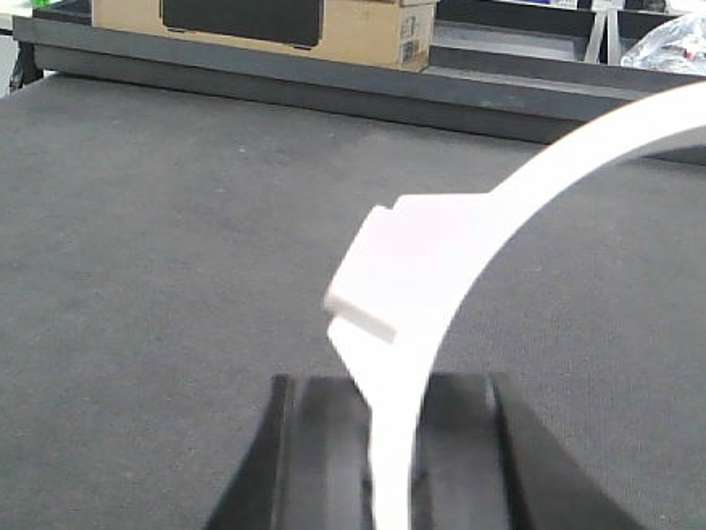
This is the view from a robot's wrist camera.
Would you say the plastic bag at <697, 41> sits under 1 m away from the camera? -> No
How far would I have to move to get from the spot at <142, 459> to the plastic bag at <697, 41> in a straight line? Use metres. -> 1.525
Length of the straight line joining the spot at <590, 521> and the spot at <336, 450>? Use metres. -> 0.030
